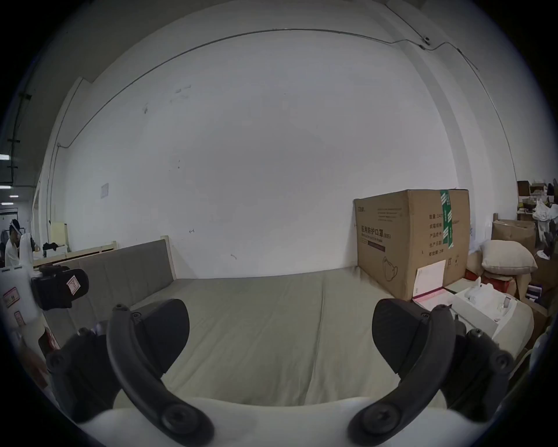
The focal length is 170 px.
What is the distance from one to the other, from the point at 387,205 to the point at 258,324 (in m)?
0.80

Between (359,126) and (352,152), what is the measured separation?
251mm

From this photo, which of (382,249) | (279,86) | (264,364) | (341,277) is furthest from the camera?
(279,86)

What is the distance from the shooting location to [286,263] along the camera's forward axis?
1172 millimetres

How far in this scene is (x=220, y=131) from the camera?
1135mm

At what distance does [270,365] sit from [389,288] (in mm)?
676

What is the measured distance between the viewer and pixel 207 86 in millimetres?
1110

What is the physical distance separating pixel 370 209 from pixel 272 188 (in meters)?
0.66

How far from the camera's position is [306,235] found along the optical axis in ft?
3.79

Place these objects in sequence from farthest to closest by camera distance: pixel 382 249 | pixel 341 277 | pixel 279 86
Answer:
pixel 279 86 → pixel 341 277 → pixel 382 249

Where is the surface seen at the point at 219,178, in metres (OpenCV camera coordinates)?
(-0.448, -0.342, 1.160)

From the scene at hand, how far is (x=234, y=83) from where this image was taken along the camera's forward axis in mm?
1096

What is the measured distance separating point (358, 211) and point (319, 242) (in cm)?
35.7

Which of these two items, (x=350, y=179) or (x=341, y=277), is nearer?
(x=341, y=277)

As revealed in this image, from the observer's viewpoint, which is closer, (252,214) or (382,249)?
(382,249)

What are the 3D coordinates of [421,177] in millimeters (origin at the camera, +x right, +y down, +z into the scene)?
(1230, -404, 1040)

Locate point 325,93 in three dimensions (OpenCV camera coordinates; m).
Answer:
(0.388, -1.077, 1.059)

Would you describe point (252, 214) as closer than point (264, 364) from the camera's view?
No

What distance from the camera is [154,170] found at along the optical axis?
1183 mm

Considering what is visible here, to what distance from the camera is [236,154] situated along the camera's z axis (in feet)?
3.75

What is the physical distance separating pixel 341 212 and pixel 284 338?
36.00 inches

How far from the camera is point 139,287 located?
77.3 cm

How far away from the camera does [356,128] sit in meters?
1.07
